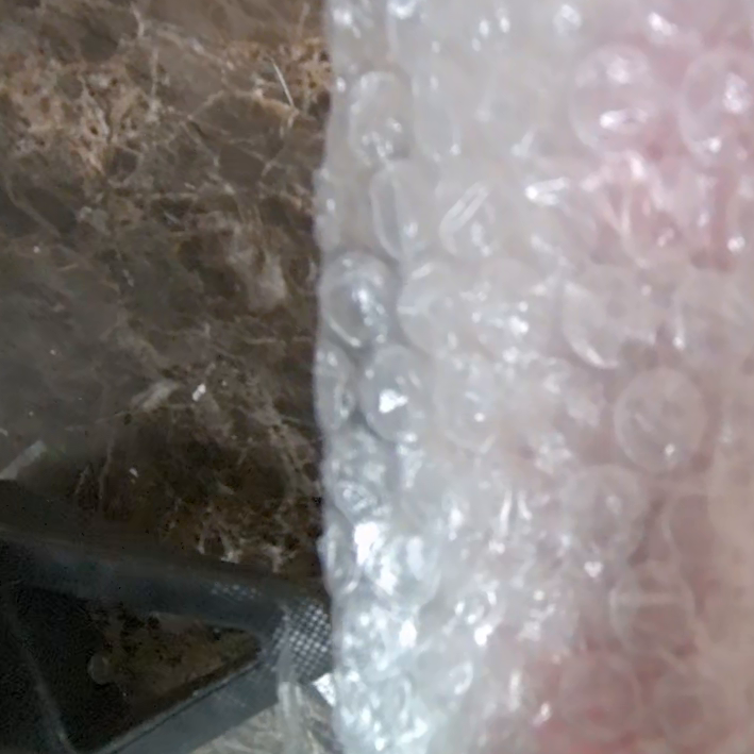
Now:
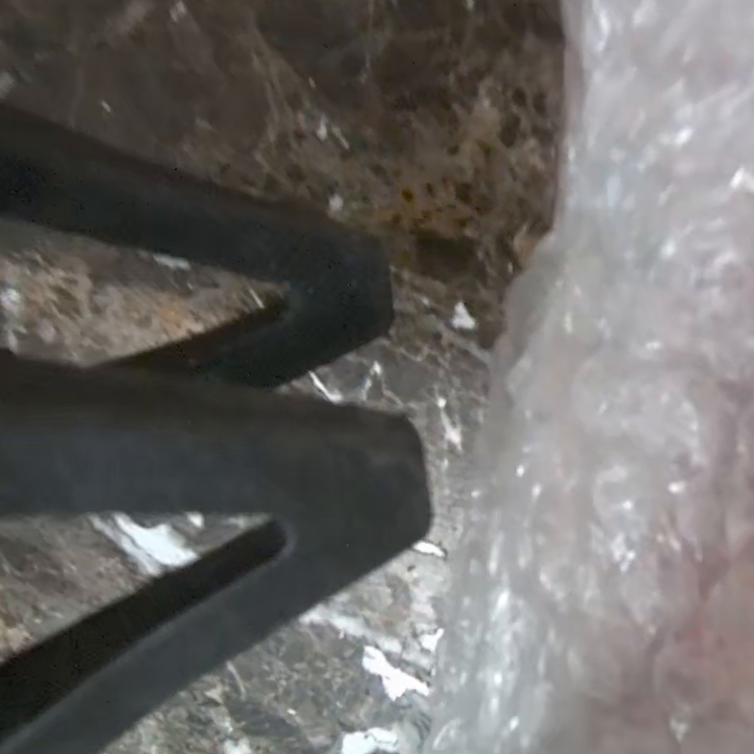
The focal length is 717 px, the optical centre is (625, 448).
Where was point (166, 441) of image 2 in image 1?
moved
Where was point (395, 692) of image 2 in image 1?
out of view
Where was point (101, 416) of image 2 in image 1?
moved
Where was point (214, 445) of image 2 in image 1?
moved
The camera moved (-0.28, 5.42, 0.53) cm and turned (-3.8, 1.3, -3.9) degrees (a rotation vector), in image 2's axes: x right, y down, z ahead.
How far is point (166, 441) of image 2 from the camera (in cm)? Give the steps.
In image 1: it moved, so can't triangulate
Estimated depth ~ 6.4 cm
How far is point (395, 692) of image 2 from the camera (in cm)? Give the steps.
In image 1: out of view, so can't triangulate
Estimated depth ~ 16.9 cm
